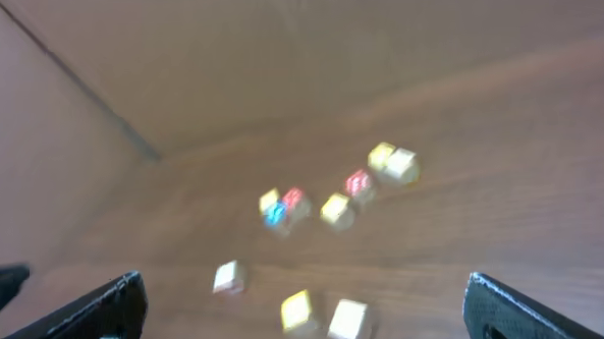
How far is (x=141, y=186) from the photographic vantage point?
0.94 meters

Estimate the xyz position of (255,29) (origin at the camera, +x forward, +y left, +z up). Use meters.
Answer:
(0.630, 0.089, 0.269)

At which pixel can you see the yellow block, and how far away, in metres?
[298,312], 0.349 metres

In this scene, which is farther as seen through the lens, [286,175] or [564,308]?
[286,175]

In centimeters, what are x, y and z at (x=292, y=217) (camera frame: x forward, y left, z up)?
(49.0, 1.3, -7.1)

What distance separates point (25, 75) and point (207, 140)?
0.51m

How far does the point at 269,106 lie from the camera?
0.75 m

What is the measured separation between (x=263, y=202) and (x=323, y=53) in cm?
30.3

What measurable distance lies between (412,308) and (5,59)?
3.607ft

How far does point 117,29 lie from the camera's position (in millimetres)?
739

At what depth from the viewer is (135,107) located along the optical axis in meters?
0.92

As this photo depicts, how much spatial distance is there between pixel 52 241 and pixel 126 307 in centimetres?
107.6

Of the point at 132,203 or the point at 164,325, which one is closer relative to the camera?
the point at 164,325

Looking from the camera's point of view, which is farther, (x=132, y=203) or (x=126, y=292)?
(x=132, y=203)

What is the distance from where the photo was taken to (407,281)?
1.135 feet

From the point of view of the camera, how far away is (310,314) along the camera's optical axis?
34.4 cm

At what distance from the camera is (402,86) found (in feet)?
2.01

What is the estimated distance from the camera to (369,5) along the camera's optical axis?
0.54 m
